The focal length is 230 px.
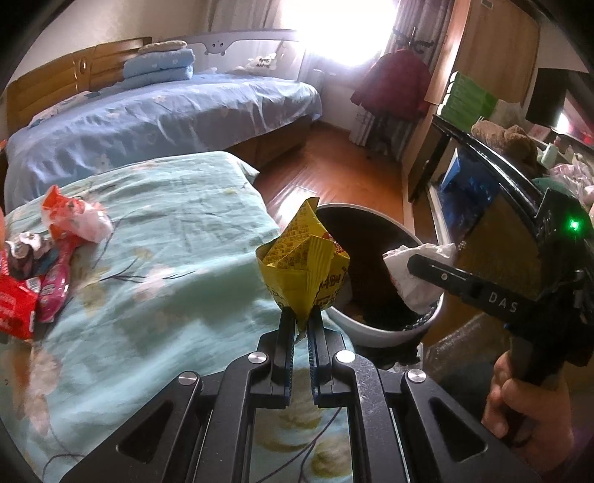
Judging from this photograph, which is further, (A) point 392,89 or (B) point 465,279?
(A) point 392,89

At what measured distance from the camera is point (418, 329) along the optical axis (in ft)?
0.640

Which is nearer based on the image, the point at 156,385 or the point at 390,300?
the point at 156,385

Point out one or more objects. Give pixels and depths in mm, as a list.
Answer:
- yellow snack wrapper (303,260): 104 mm
- blue bed (156,115): 411 mm
- round trash bin (375,330): 184 mm
- teal bedcover (167,267): 166 mm

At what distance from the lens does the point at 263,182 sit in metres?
1.192

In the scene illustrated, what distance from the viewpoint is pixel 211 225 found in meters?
0.208

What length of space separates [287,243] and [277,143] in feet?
4.085

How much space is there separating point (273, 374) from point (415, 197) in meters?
1.240

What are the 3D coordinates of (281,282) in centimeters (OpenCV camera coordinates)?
(-0.9, 1.3, 10.6)

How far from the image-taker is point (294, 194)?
116.7 cm

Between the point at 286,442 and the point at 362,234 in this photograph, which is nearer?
the point at 286,442

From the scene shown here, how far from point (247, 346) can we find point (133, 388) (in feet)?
0.283

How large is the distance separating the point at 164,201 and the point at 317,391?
0.242 metres

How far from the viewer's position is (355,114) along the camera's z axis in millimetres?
2033

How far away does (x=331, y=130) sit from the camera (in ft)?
7.227

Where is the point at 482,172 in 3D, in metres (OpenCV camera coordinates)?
(0.577, -0.260, 0.522)

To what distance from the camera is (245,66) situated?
137.7 cm

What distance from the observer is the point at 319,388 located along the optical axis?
66 millimetres
